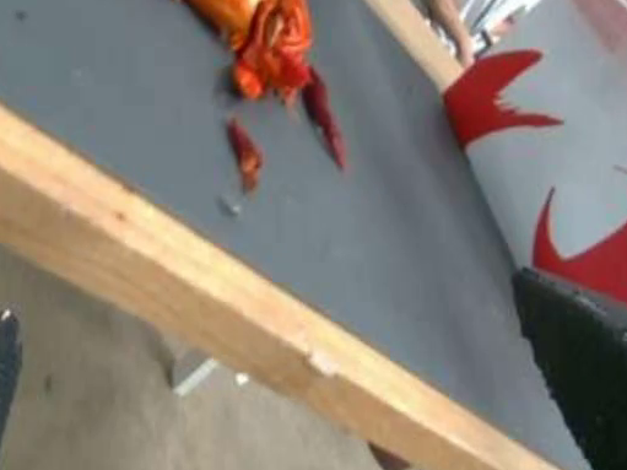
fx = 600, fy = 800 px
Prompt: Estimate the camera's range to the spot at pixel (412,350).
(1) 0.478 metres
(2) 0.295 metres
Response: (2) 0.295 metres

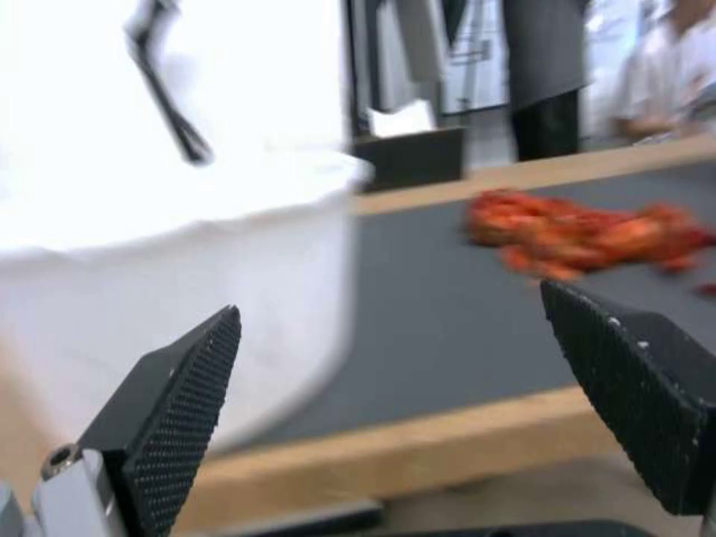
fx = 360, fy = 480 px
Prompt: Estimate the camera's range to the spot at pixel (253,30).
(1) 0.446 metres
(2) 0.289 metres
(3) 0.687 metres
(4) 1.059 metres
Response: (3) 0.687 metres

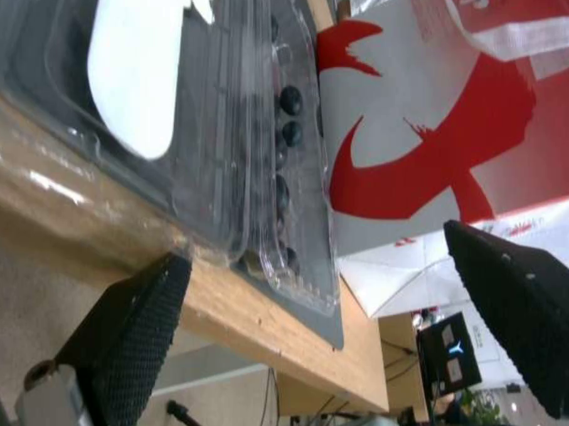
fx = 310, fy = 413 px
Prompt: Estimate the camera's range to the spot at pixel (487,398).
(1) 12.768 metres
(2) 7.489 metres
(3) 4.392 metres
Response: (3) 4.392 metres

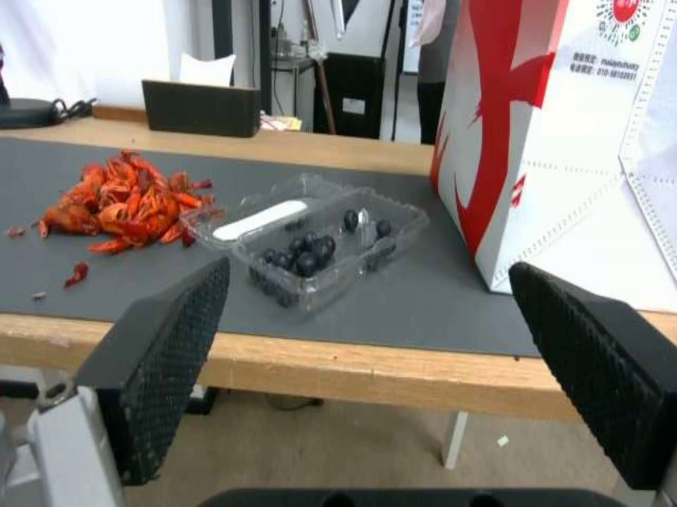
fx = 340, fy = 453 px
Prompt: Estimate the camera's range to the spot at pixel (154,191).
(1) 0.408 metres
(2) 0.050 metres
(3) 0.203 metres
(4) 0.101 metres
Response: (1) 0.408 metres

